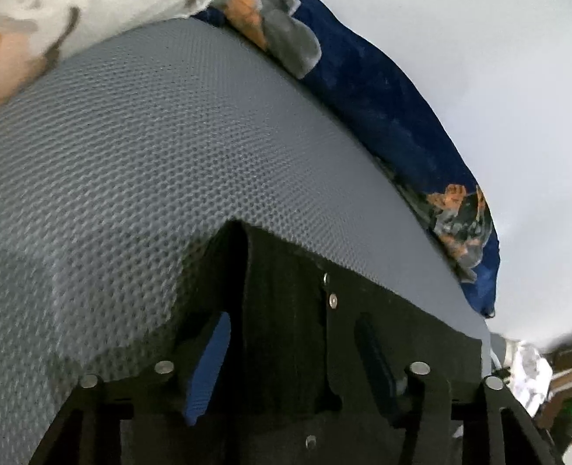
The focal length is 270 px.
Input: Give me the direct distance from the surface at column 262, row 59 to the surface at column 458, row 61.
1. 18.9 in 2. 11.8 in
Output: 2
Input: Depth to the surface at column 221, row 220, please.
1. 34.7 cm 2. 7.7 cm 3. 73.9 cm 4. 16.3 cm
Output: 4
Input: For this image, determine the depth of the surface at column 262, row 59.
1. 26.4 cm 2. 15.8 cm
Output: 1
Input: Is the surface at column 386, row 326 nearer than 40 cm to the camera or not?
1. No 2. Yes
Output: 2
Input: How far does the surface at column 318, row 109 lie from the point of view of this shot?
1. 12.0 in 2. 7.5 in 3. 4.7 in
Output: 1
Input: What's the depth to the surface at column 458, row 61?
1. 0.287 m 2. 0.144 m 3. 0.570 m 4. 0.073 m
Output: 1
